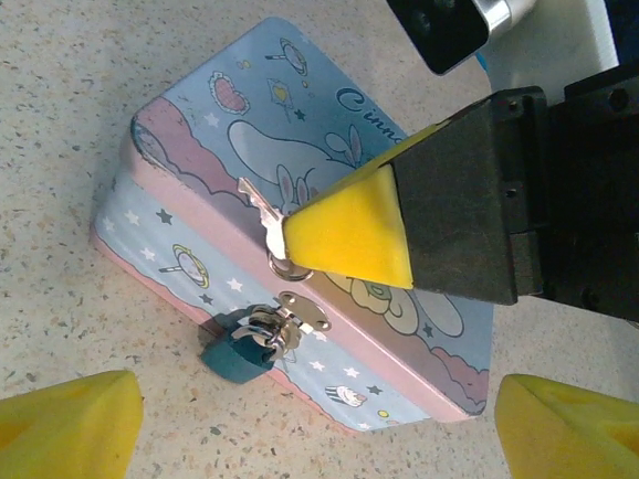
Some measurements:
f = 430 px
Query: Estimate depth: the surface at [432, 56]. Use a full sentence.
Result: In this image, the depth of the surface at [432, 56] is roughly 6.4in.
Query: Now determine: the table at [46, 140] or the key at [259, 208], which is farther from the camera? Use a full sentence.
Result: Given the table at [46, 140] and the key at [259, 208], the farther one from the lens is the table.
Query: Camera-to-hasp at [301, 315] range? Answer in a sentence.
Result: The distance from the camera to the hasp at [301, 315] comes out to 6.2in.
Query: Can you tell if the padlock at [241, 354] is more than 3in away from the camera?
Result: Yes.
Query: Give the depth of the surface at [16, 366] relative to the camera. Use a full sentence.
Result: The range from the camera to the surface at [16, 366] is 5.9in.
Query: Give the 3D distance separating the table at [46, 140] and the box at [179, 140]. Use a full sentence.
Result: The distance of the table at [46, 140] from the box at [179, 140] is about 3.7in.
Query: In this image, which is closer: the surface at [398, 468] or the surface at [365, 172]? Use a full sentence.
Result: Depth-wise, of the surface at [398, 468] and the surface at [365, 172], the nearer is the surface at [365, 172].
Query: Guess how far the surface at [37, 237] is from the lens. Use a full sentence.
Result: Along the camera's viewing axis, the surface at [37, 237] is 6.7in out.
